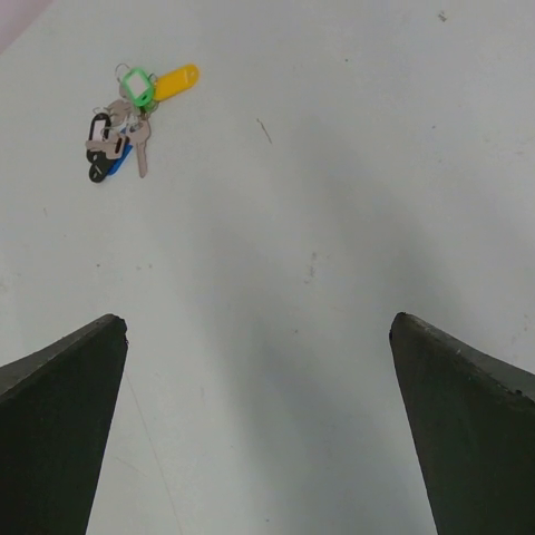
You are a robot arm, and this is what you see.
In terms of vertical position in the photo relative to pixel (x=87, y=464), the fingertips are further up.
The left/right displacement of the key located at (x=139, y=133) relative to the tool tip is 10.4 cm to the left.
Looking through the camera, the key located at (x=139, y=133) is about 41.5 cm away.
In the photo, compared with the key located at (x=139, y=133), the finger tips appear lower.
